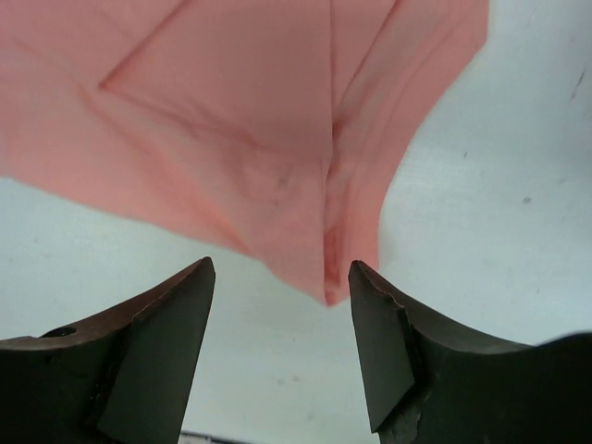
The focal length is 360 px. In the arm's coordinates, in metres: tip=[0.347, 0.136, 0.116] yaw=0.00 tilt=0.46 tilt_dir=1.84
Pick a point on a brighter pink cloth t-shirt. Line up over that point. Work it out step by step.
Brighter pink cloth t-shirt: at (247, 127)
Spot straight below the gripper: (305, 193)
Offset right in the image ≈ -0.037 m
Offset up in the image ≈ 0.039 m
Image right, in the arm's axes = (cos(yaw), sin(yaw)) = (cos(0.00), sin(0.00)) = (1.000, 0.000)
Image up, in the arm's axes = (-sin(yaw), cos(yaw)) = (0.000, 1.000)
Move = offset right * image right + offset up * image up = -0.037 * (1.000, 0.000) + 0.039 * (0.000, 1.000) = (-0.037, 0.039) m
Target = tip + move = (0.347, 0.136) + (-0.037, 0.039) = (0.310, 0.175) m
Distance to move = sqrt((-0.037)^2 + 0.039^2) = 0.054 m
Lined up before moving (within 0.02 m)? 0.054 >= 0.02, so no
